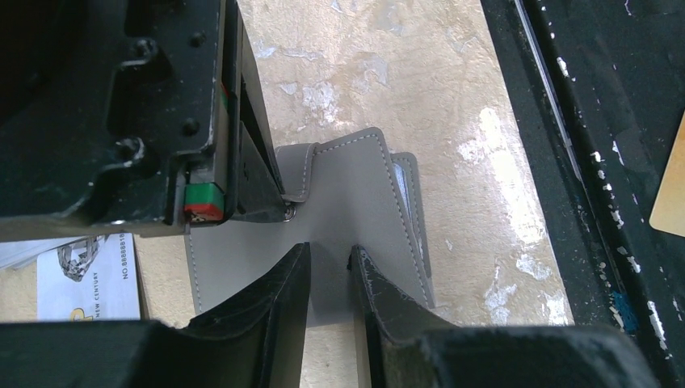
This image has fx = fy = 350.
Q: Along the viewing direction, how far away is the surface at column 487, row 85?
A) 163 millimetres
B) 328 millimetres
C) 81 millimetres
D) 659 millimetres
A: A)
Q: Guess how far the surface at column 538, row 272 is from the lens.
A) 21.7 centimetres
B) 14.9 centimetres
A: B)
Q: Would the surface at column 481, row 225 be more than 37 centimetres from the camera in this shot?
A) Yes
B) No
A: B)
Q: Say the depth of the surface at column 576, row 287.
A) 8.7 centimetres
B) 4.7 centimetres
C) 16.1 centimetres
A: C)
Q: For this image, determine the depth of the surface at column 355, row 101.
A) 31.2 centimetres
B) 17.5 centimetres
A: B)
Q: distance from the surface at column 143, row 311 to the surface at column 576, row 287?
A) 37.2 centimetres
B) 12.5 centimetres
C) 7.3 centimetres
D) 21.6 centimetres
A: D)
